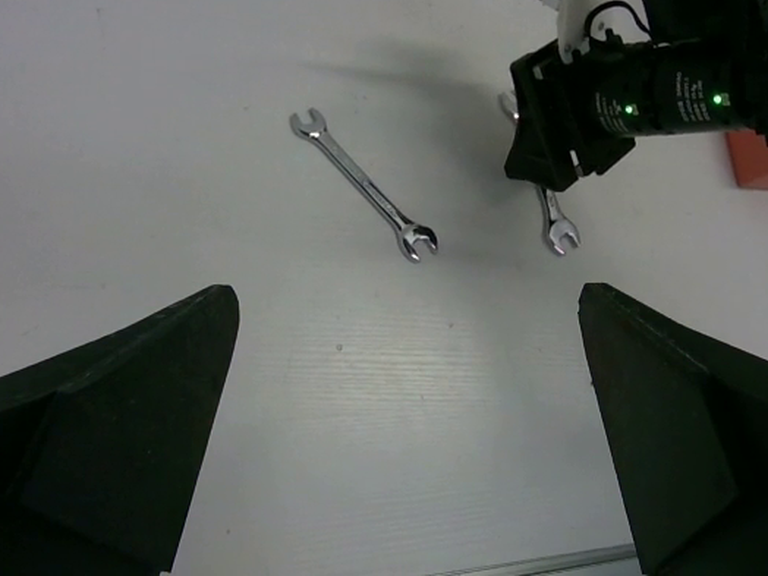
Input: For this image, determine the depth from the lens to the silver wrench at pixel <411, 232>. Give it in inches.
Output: That's 15.9 in.
